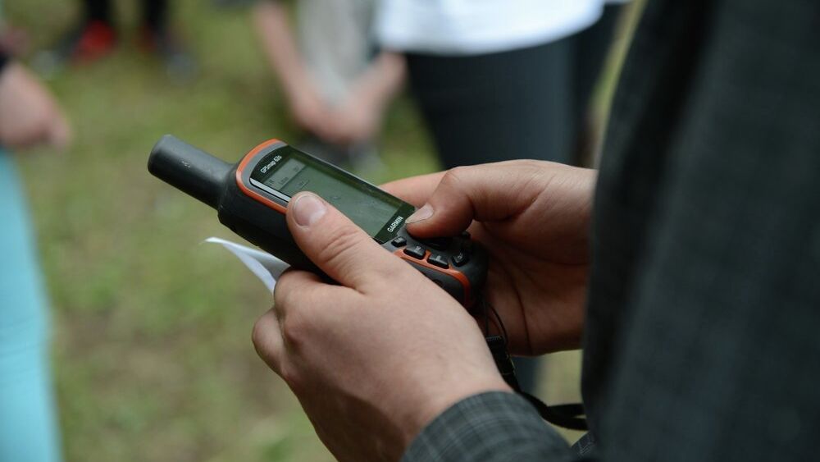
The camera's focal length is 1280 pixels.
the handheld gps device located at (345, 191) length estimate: 15.1cm
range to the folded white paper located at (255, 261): 53.7cm
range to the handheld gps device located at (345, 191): 56.0cm
